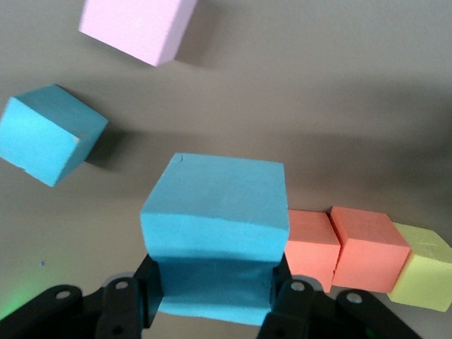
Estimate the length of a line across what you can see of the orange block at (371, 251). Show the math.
True span ≈ 6.5 cm
Opposite edges: (341, 247), (407, 256)
Span in pixels = √((407 − 341)² + (256 − 247)²) = 67 px
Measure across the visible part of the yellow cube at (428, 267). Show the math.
True span ≈ 7.9 cm
Opposite edges: (421, 306), (436, 233)
Span in pixels = √((436 − 421)² + (306 − 233)²) = 75 px
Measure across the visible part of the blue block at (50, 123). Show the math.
True span ≈ 8.0 cm
Opposite edges: (23, 169), (69, 94)
Span in pixels = √((69 − 23)² + (169 − 94)²) = 88 px
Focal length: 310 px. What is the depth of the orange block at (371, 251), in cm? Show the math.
Distance from the camera = focal length × true span ÷ span in pixels = 310 × 6.5 ÷ 67 = 30.1 cm
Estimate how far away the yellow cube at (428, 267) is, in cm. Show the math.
Distance from the camera = focal length × true span ÷ span in pixels = 310 × 7.9 ÷ 75 = 32.7 cm
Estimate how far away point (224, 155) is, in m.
0.32
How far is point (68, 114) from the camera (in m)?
0.28
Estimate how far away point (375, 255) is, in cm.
29.3
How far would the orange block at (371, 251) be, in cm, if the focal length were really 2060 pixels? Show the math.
Distance from the camera = focal length × true span ÷ span in pixels = 2060 × 6.5 ÷ 67 = 199.9 cm
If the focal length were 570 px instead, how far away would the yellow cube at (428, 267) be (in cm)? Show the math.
Distance from the camera = focal length × true span ÷ span in pixels = 570 × 7.9 ÷ 75 = 60.0 cm
